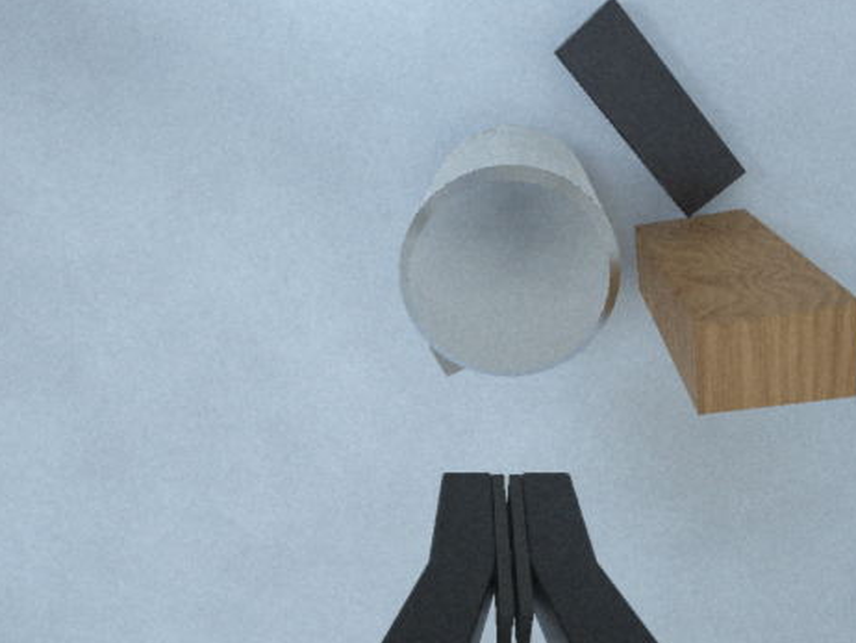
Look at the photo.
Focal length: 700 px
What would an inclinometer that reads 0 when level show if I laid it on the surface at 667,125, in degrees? 0°
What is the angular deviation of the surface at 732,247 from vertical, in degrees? 0°
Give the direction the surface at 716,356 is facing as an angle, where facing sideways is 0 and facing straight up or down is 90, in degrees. 90°
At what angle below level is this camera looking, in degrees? 67°
